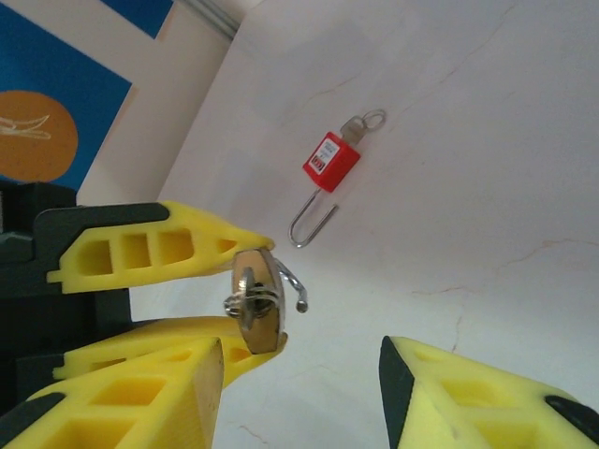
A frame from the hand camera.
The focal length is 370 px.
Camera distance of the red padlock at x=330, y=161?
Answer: The depth is 13.0 inches.
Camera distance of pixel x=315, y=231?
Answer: The depth is 13.3 inches.
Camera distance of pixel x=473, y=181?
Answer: The depth is 9.5 inches.
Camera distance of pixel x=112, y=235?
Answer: The depth is 4.5 inches.
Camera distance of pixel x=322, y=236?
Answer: The depth is 13.0 inches.
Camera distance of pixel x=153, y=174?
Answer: The depth is 30.8 inches.
